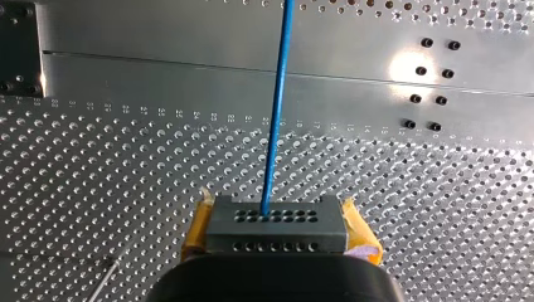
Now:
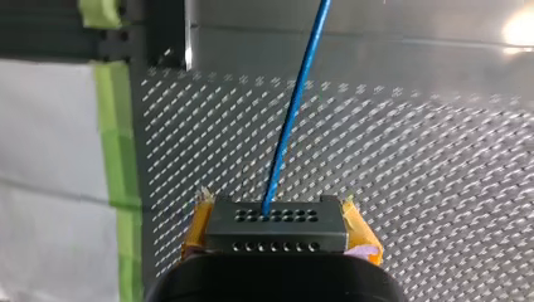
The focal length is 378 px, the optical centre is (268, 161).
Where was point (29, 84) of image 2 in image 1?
out of view
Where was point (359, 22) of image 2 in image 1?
[223, 52]
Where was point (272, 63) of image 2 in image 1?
[139, 90]
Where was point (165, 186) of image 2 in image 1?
[25, 225]
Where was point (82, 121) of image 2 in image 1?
out of view
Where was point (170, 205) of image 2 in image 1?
[31, 246]
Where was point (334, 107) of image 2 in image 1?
[206, 135]
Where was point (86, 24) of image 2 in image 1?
out of view
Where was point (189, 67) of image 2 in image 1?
[46, 93]
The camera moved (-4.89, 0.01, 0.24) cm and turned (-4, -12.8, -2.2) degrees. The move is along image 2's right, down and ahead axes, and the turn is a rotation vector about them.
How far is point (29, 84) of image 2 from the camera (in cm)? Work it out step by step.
Match in image 1: out of view, so can't triangulate
Estimated depth: about 53.0 cm
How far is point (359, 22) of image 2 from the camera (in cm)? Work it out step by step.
Match in image 1: (223, 52)
Lens distortion: small
Corrected for the turn = (223, 52) rotated by (4, 12.8, 2.2) degrees = (313, 23)
Disparity in x = 313 - 359 = -46 px
Pixels from centre = 313 - 268 = 45 px
Depth = (focal length * move right - pixels from centre * move ahead) / disparity = (378 * (-4.89) - 45 * 0.24) / (-46) = (-1848.42 - 10.8) / (-46) = -1859.22 / (-46) = 40.4 cm
